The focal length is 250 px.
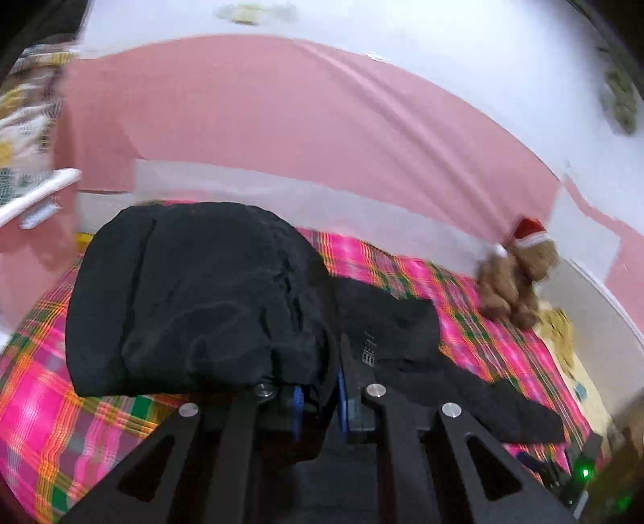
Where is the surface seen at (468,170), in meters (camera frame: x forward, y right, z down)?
(0.697, 0.532, -0.375)

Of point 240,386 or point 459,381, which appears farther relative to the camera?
point 459,381

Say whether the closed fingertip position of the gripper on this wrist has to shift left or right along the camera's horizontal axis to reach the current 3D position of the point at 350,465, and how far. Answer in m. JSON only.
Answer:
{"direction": "right", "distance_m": 0.040}

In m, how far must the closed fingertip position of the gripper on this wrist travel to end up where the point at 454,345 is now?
0.564

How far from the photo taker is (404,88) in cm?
56.1

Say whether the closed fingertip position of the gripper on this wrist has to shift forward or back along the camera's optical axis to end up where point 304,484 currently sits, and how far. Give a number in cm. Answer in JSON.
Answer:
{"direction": "forward", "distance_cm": 7.0}

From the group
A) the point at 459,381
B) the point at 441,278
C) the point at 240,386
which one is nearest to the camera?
the point at 240,386

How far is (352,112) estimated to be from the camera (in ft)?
2.013

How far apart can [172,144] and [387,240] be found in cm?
81.9

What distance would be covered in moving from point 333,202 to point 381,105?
357mm

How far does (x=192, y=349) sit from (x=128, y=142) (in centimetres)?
95.7

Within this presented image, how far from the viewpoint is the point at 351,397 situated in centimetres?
6.9

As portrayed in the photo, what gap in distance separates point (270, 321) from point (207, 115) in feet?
2.590

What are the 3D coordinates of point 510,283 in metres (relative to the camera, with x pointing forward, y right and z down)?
(0.687, 0.687, 0.023)

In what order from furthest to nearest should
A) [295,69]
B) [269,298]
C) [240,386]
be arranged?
[295,69] > [269,298] > [240,386]

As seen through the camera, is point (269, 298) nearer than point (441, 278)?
Yes

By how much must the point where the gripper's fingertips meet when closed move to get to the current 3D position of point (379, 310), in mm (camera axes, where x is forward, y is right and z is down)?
(341, 121, 32)

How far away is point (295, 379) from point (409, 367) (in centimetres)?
38.0

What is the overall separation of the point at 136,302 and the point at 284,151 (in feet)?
2.297

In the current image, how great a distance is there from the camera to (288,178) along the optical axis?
28.56 inches

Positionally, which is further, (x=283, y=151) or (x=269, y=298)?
(x=283, y=151)

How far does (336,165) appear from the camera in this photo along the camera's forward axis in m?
0.707

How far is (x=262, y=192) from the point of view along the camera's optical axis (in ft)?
2.439

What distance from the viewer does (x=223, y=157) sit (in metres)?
0.673

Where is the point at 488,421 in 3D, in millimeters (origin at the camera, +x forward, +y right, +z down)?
(310, 307, 260)

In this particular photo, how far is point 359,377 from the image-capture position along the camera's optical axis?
0.079 metres

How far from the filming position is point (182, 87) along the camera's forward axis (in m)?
0.523
